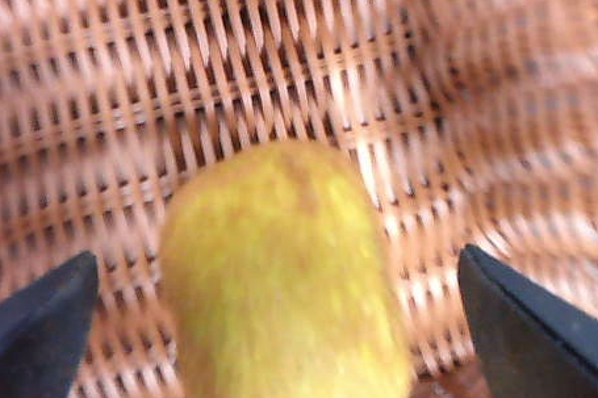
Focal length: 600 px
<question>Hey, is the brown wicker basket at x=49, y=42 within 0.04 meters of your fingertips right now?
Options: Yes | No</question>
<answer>No</answer>
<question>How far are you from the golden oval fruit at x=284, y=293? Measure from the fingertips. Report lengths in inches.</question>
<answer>0.3 inches.</answer>
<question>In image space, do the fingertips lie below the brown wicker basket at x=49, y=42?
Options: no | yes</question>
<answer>yes</answer>
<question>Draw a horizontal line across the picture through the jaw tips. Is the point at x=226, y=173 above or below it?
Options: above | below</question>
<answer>above</answer>
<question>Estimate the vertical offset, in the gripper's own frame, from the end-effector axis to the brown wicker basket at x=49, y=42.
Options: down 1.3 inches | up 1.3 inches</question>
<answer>up 1.3 inches</answer>
